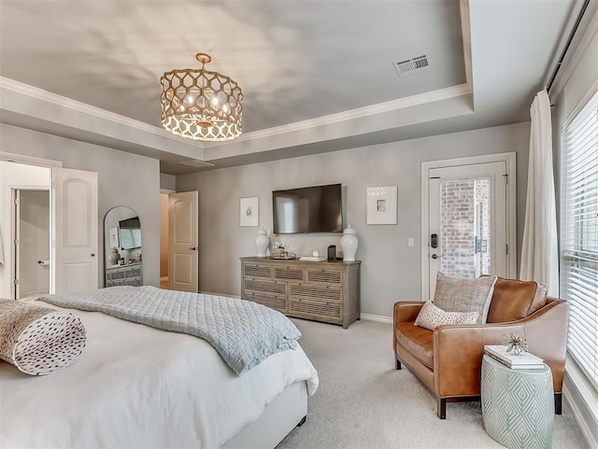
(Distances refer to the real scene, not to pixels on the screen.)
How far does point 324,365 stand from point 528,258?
209cm

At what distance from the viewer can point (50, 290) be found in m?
3.75

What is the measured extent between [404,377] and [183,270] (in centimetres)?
476

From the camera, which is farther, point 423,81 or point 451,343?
point 423,81

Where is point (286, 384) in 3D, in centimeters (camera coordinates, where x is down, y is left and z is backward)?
(89, 7, -179)

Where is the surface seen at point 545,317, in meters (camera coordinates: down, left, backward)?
(0.60, -1.58, -2.06)

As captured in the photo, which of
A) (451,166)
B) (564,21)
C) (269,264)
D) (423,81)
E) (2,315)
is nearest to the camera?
(2,315)

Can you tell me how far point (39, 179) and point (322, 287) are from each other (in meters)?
4.95

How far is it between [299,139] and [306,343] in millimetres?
2618

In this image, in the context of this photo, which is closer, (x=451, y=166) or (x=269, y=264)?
(x=451, y=166)

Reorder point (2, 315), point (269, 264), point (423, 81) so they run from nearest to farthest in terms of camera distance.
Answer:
point (2, 315) → point (423, 81) → point (269, 264)

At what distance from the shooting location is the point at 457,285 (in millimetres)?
2658

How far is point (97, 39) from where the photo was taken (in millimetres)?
2480

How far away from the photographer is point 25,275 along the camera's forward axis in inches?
215

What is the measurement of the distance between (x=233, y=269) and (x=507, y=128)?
178 inches

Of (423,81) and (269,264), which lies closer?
(423,81)

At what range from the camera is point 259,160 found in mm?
5238

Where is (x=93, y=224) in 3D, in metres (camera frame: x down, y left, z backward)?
(0.00, 2.63, -4.12)

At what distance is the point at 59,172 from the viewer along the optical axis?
3.84 meters

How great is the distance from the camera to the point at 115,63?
2805mm

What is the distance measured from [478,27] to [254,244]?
4.23 metres

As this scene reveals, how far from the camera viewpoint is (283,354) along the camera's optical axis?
1.84m

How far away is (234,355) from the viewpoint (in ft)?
4.82
